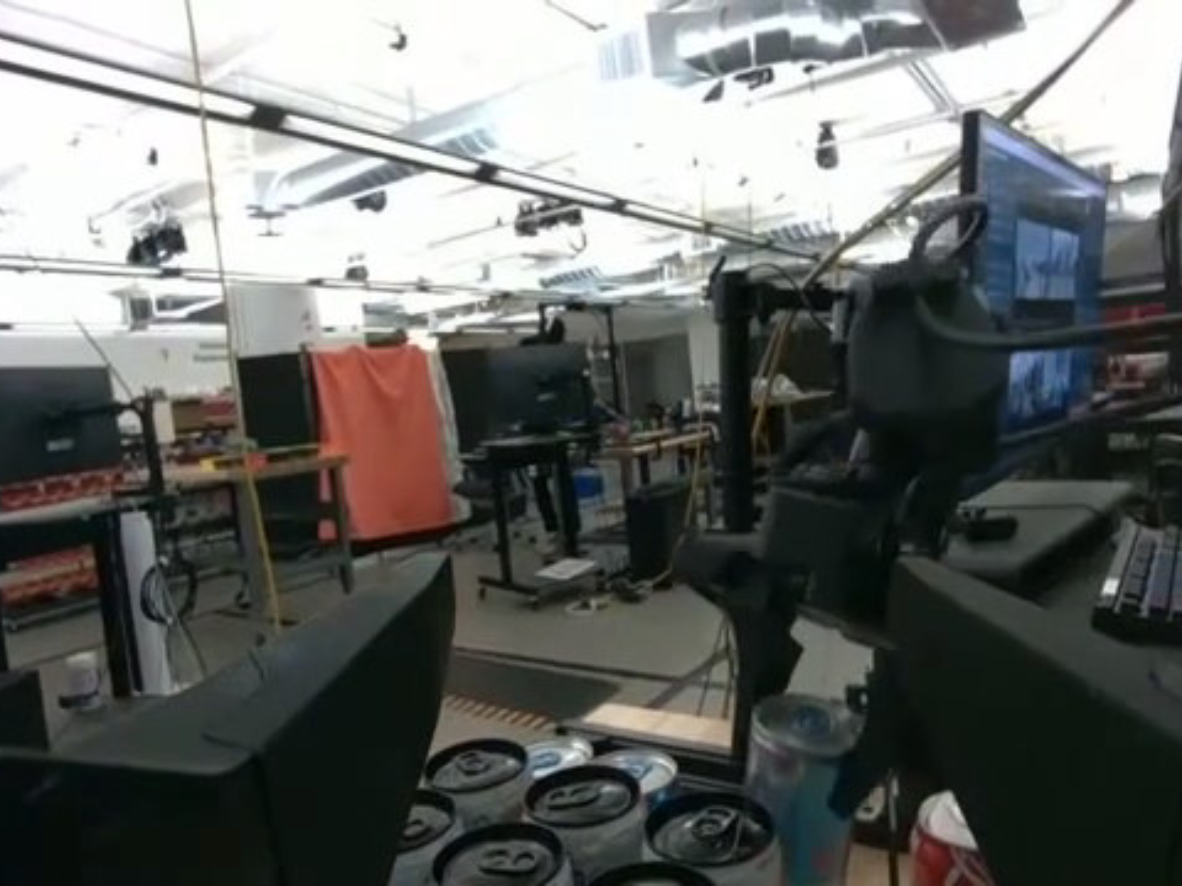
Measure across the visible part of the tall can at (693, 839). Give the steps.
Real size ≈ 5.3 cm
Edges: (646, 839), (776, 839)
Size in the image = 776 - 646 = 130 px
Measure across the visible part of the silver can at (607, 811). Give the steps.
Real size ≈ 4.0 cm
Edges: (557, 832), (642, 797)
Size in the image = sqrt((642 - 557)^2 + (832 - 797)^2) = 92 px
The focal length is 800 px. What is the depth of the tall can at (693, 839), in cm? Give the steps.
Depth = focal length * real size / size in the image = 800 * 5.3 / 130 = 32.6 cm
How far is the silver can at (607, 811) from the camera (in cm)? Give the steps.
Depth = focal length * real size / size in the image = 800 * 4.0 / 92 = 34.8 cm
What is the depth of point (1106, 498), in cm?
119.0
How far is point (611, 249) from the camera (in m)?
5.537
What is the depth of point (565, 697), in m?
3.223
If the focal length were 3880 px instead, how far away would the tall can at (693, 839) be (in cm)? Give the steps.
Depth = focal length * real size / size in the image = 3880 * 5.3 / 130 = 158.2 cm
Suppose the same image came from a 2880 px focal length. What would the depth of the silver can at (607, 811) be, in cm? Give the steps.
Depth = focal length * real size / size in the image = 2880 * 4.0 / 92 = 125.2 cm
